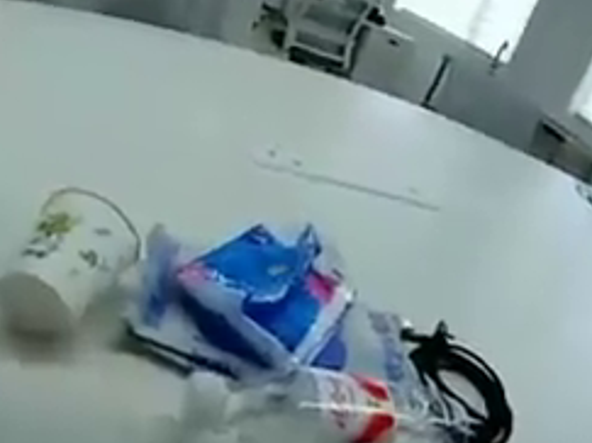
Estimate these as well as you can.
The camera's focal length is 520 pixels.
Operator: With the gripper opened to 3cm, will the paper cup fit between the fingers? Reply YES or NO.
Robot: NO
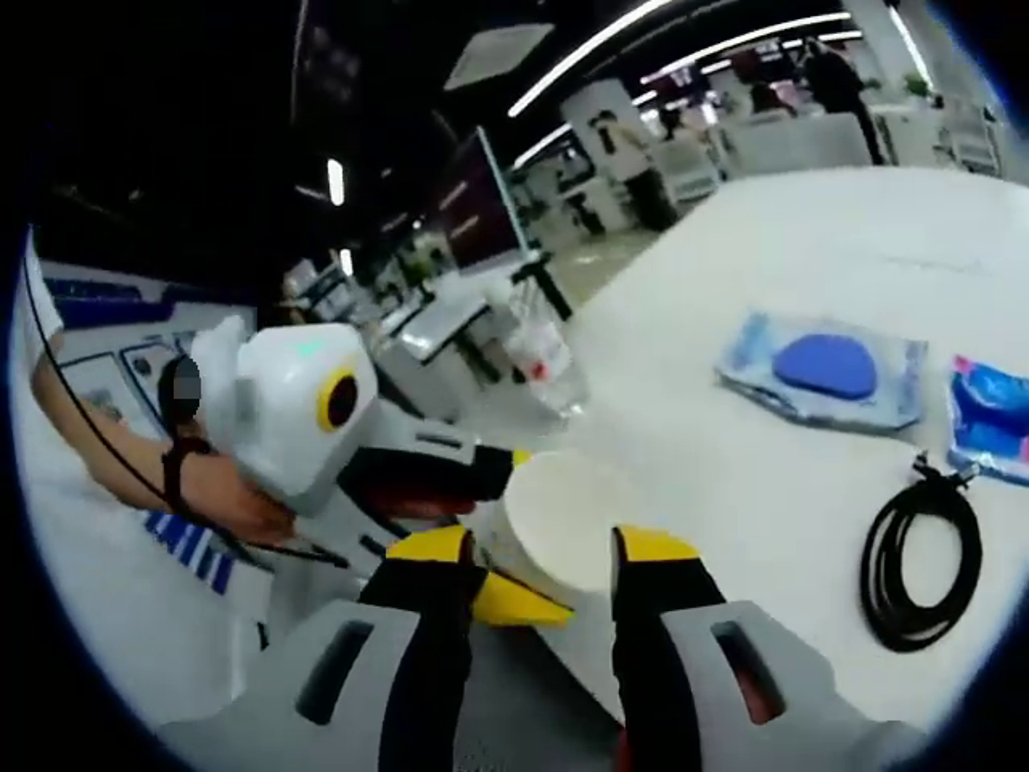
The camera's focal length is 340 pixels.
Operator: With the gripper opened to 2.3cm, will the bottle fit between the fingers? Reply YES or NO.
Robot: NO
